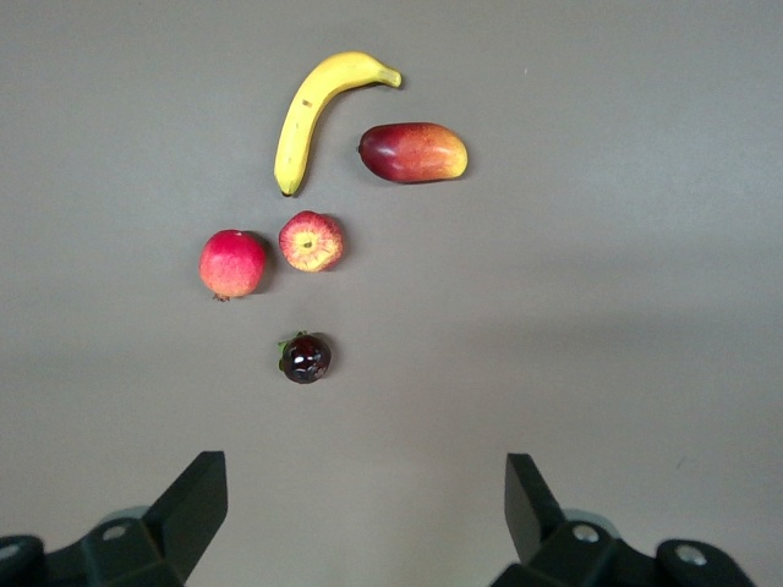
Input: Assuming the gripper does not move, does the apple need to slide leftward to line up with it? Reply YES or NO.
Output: NO
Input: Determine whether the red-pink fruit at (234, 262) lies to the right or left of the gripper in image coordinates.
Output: left
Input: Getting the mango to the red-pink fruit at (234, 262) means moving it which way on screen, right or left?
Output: left
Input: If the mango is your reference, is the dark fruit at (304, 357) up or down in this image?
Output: down
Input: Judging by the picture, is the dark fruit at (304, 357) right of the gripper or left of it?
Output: left
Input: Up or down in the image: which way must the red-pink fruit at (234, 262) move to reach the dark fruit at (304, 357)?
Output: down
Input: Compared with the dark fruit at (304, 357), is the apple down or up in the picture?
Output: up
